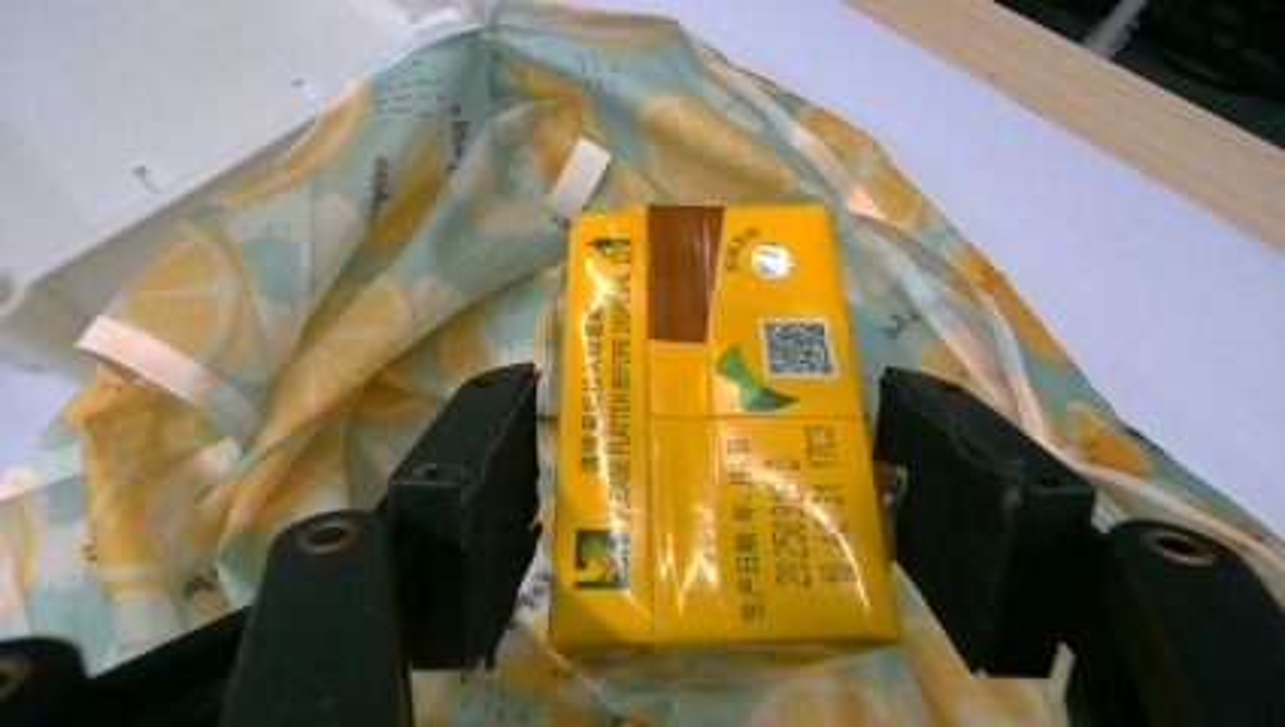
Query: Would you say the yellow carton at column 719, row 552 is wider than 20 mm? (Y/N)
Result: Y.
Query: Identify the one closer to the camera: the lemon-print bag at column 356, row 280 or the yellow carton at column 719, row 552.
Result: The yellow carton.
